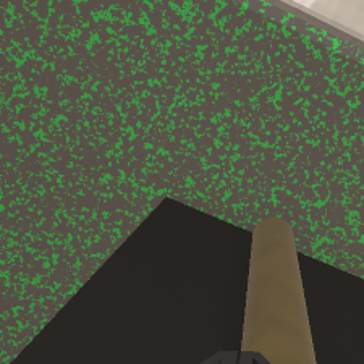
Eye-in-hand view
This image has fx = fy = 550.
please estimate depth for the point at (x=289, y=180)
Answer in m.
1.173 meters
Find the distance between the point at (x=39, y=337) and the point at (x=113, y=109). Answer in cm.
71.6 centimeters
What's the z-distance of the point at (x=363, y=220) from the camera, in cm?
116.2 centimeters
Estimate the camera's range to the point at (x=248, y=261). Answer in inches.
39.4 inches
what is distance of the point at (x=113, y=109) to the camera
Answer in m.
1.205 meters
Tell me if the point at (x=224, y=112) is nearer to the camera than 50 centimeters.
no
